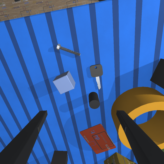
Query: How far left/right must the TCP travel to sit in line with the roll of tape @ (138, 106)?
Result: 8.0 centimetres to the right
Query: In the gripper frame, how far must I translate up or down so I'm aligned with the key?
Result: 0.7 centimetres up
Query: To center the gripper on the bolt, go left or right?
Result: Left
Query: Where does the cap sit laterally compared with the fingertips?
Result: 1.9 centimetres to the right
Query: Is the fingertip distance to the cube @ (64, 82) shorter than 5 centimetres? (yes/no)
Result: No
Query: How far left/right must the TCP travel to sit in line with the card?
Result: 3.8 centimetres to the right
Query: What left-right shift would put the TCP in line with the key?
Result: 2.5 centimetres to the right
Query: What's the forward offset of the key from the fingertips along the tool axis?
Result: 9.1 centimetres
